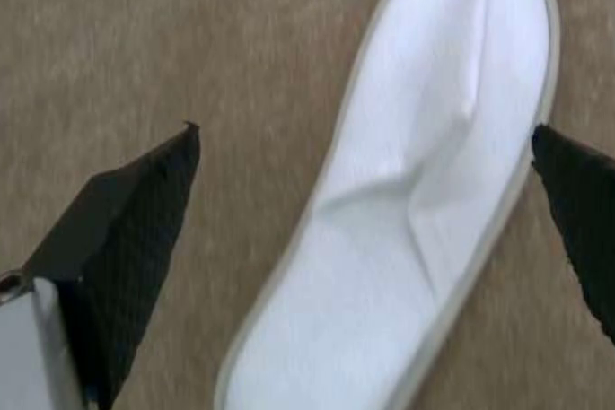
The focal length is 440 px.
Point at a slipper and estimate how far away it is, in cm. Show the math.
Location: (450, 91)
Endpoints: (324, 165), (495, 239)
Span in pixels = √((495 - 324)² + (239 - 165)²) = 186 px
Actual span ≈ 9.6 cm
Depth = focal length × actual span / span in pixels = 440 × 9.6 / 186 = 22.7 cm
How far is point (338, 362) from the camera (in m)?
0.218
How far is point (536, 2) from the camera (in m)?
0.254
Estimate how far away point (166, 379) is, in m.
0.249
